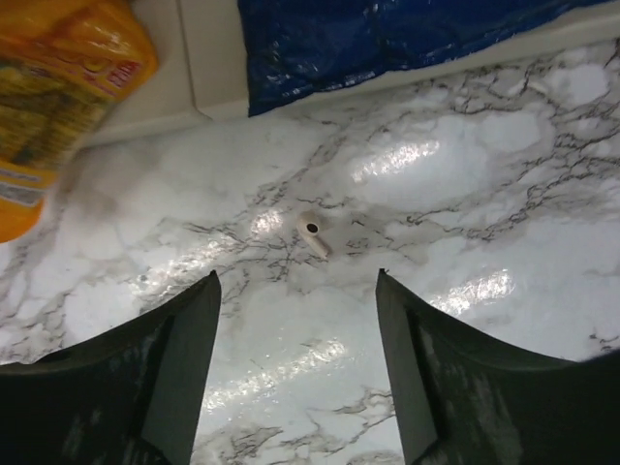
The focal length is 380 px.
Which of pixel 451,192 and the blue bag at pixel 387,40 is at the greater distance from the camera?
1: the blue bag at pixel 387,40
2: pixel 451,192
2: pixel 451,192
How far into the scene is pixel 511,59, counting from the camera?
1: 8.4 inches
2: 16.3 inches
1: 8.4 inches
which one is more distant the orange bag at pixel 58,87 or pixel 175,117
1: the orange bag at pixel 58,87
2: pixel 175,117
2: pixel 175,117
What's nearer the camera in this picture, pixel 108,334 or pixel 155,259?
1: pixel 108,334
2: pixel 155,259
1: pixel 108,334
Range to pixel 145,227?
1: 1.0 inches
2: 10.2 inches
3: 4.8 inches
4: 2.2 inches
2: 10.2 inches
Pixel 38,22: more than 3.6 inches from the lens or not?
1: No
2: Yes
2: Yes
